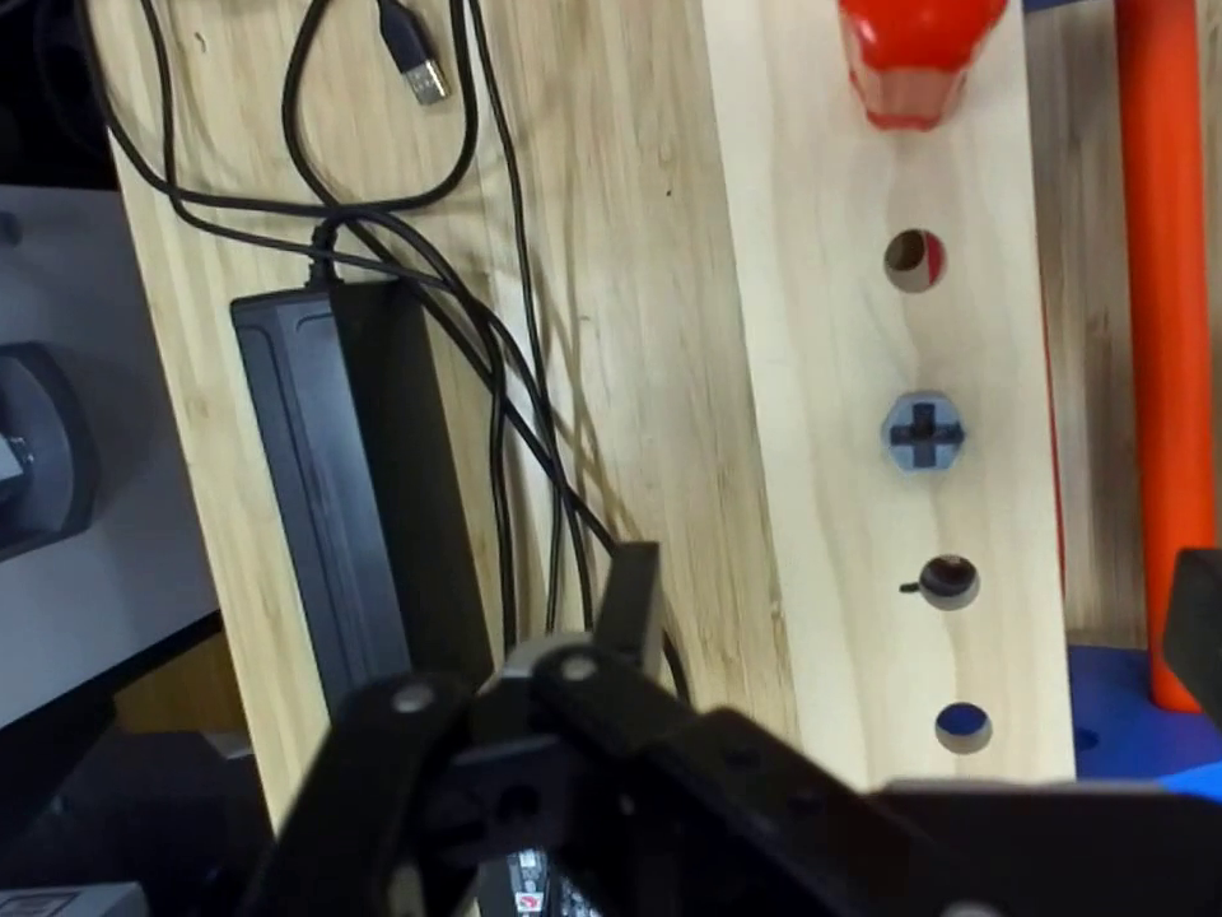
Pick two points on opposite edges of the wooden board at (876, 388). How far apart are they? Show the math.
Physical size ~ 6.8 cm
Edge pixels: (755, 397), (1045, 377)
Size in the image = sqrt((1045 - 755)**2 + (397 - 377)**2) = 291 px
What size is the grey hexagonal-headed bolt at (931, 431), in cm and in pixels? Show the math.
Physical size ~ 1.9 cm
Edge pixels: (881, 431), (964, 431)
Size in the image = 964 - 881 = 83 px
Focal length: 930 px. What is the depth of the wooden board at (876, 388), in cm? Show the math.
Depth = focal length * physical size / size in the image = 930 * 6.8 / 291 = 21.7 cm
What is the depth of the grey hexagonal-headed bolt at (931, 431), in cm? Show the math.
Depth = focal length * physical size / size in the image = 930 * 1.9 / 83 = 21.3 cm
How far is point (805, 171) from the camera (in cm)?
21.5
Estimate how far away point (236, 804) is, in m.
1.489
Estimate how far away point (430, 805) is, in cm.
9.8
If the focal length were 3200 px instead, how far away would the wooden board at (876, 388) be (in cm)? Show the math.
Depth = focal length * physical size / size in the image = 3200 * 6.8 / 291 = 74.8 cm
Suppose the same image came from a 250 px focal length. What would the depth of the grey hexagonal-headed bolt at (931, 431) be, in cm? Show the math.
Depth = focal length * physical size / size in the image = 250 * 1.9 / 83 = 5.7 cm
